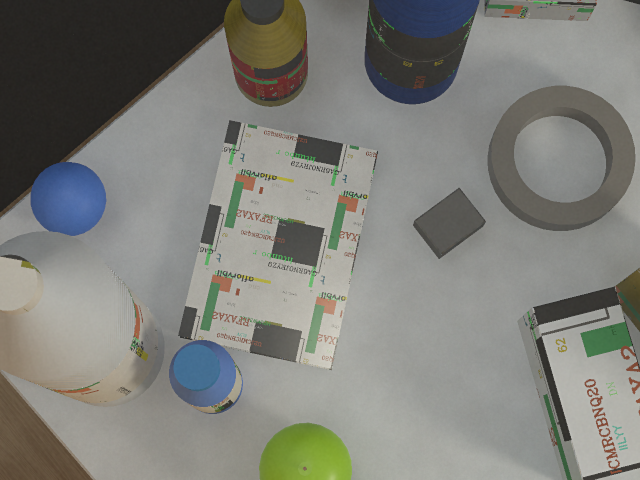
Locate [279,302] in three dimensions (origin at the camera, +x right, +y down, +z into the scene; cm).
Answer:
(-3.1, 4.8, 97.2)

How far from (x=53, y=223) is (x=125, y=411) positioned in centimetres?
15.2

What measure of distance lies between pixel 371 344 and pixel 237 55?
24.2cm

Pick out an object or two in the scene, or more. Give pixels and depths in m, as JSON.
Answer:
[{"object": "ball", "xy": [68, 198], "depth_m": 0.945}]

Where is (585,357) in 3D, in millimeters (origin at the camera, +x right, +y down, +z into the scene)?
(187, 83, 902)

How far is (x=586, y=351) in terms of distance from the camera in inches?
35.56

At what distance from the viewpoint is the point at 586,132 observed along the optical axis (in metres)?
1.01

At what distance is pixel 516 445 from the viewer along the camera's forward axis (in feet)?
3.16

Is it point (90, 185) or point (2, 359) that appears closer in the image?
point (2, 359)

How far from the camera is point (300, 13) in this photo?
910 mm

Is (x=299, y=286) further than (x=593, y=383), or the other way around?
(x=299, y=286)

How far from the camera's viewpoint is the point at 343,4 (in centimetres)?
103.3

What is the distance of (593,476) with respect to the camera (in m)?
0.89

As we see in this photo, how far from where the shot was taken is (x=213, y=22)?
1870 millimetres

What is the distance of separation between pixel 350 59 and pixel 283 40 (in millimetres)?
133

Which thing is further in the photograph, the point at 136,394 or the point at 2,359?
the point at 136,394

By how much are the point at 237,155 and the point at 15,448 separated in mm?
932

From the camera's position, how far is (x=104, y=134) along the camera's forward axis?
3.320ft
